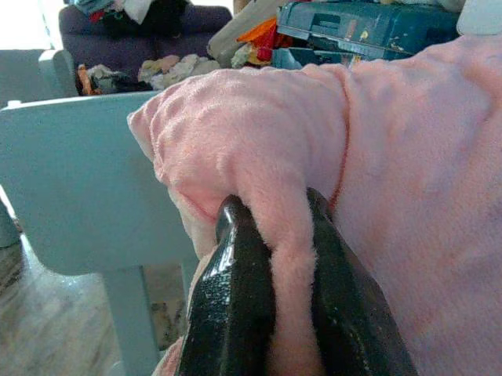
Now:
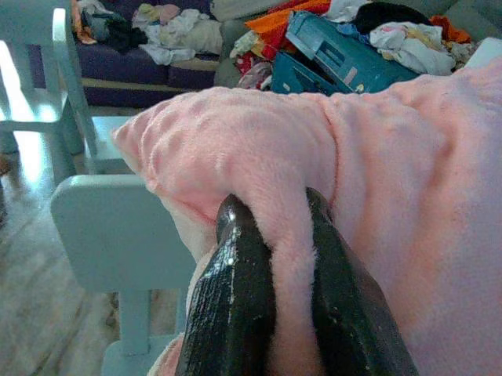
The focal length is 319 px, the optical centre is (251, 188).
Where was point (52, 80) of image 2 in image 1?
hidden
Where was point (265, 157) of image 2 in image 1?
moved
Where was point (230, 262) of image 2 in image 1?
on the gripper
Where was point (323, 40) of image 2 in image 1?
[314, 14]
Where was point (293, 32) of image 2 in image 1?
[283, 23]
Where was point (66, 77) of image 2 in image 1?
[57, 94]
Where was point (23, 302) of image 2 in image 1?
[36, 354]
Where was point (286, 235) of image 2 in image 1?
moved
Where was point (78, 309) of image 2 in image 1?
[96, 352]
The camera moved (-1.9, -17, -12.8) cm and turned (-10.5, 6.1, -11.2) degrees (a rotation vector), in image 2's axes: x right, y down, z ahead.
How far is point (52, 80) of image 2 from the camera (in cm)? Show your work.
Match in image 1: hidden, so can't triangulate
Estimated depth ~ 116.5 cm
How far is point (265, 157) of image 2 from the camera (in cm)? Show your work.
Match in image 1: it moved, so can't triangulate
Estimated depth ~ 7.9 cm
